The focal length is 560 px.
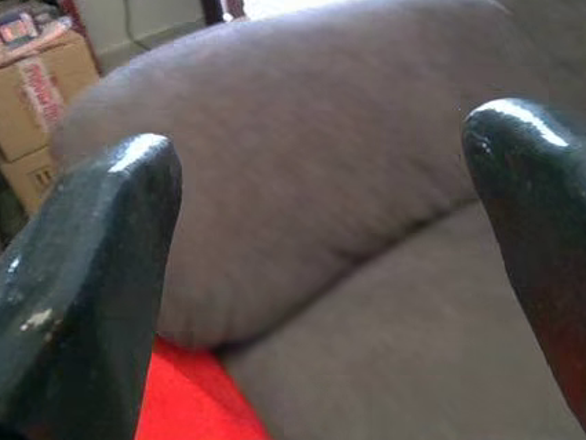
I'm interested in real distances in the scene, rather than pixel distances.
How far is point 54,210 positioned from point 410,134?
412 millimetres

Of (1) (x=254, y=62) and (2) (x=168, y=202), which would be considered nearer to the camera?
(2) (x=168, y=202)

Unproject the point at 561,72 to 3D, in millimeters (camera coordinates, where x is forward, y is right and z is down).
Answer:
(527, 259, -143)

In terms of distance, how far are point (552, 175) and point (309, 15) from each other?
471mm

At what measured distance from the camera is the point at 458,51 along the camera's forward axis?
49.5 cm

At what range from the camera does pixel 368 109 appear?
17.59 inches

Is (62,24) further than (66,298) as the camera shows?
Yes

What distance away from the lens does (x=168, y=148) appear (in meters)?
0.096

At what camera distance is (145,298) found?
0.079 metres

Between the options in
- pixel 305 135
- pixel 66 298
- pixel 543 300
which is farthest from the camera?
pixel 305 135

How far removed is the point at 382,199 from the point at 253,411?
0.604ft

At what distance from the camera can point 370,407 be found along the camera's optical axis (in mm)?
362

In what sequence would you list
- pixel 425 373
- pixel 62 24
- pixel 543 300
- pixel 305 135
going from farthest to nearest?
pixel 62 24
pixel 305 135
pixel 425 373
pixel 543 300

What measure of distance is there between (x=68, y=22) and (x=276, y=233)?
90.8cm

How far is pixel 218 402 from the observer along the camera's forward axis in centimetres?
35.2

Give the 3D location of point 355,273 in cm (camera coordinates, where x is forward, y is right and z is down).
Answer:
(44.4, 4.8, 4.1)

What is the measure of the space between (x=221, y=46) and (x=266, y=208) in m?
0.167

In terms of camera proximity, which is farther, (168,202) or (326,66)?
(326,66)

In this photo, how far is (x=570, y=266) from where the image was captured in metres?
0.072

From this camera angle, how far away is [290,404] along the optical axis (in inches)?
15.10

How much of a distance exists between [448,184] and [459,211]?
2.7 centimetres

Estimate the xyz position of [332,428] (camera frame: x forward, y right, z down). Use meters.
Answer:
(0.361, 0.024, 0.130)

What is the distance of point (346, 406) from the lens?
0.368 metres
